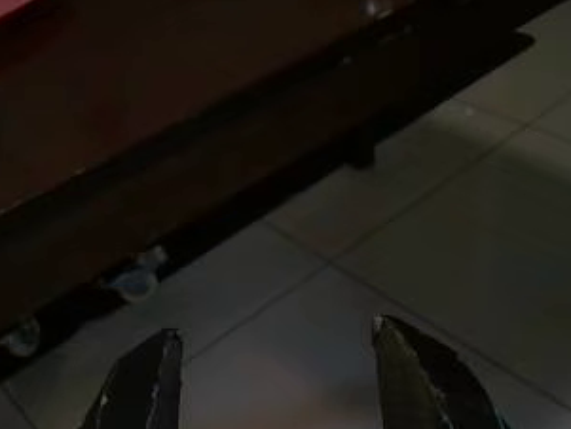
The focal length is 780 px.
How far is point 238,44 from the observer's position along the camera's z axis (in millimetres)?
427

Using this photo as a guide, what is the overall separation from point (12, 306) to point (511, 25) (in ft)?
1.191

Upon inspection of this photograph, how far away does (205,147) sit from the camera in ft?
1.265

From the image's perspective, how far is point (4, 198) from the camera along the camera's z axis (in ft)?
1.080

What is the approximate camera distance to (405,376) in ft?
0.311

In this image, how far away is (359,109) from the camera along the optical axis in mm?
456

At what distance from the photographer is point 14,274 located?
0.342m

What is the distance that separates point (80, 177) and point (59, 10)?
0.211m

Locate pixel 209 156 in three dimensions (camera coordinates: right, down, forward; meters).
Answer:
(-0.039, -0.029, 0.390)

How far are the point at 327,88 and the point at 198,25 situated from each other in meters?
0.090

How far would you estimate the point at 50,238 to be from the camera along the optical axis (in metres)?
0.346

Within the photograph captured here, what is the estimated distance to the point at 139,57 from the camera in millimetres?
430

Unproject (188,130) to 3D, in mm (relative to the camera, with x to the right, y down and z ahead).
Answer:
(-48, -40, 372)

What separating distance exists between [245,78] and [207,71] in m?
0.026

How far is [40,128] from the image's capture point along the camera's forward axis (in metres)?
0.378

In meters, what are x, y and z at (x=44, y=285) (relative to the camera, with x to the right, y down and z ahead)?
(-0.116, 0.035, 0.359)
